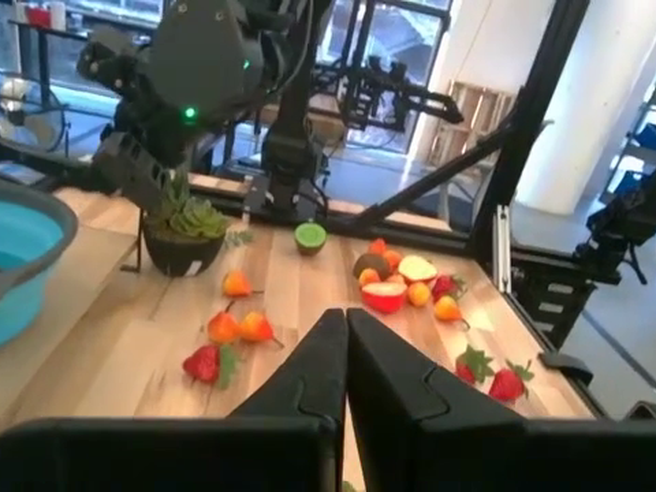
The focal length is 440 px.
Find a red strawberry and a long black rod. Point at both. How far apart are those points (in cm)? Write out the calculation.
Red strawberry: pixel (202, 362), depth ≈ 39.3 cm
Long black rod: pixel (543, 73), depth ≈ 66.3 cm
Offset in the image plane ≈ 57.9 cm
Depth offset = 66.3 - 39.3 = 27.0 cm
Straight-line distance = √(offset in the image plane² + depth offset²) = √(57.9² + 27.0²) = 63.9 cm
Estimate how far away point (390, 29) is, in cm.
401.9
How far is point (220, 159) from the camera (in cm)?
292.3
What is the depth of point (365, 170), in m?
4.077
